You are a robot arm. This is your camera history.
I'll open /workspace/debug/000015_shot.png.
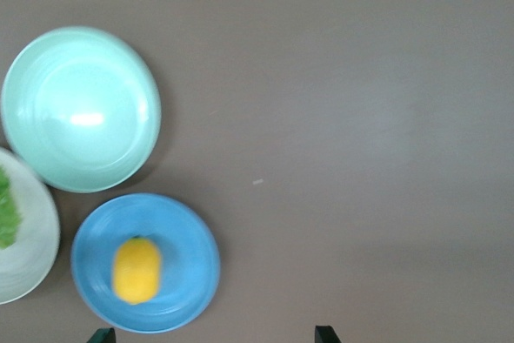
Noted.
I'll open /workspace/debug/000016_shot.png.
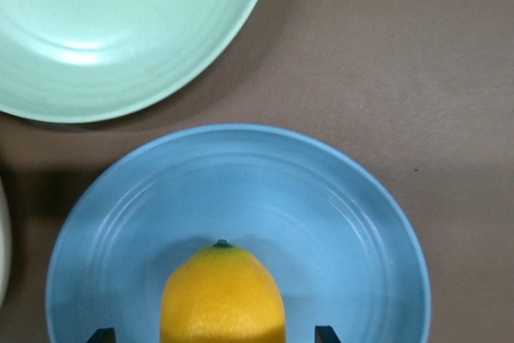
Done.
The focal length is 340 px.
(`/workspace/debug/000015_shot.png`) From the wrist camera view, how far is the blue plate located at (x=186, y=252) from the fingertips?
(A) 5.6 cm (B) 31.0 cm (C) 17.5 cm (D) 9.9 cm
(B) 31.0 cm

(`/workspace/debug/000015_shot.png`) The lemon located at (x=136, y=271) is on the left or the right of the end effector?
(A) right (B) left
(B) left

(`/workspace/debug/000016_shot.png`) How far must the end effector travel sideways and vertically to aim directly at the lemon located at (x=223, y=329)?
Right: 0.4 cm, up: 1.3 cm.

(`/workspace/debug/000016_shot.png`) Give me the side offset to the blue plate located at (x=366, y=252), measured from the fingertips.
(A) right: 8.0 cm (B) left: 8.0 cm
(A) right: 8.0 cm

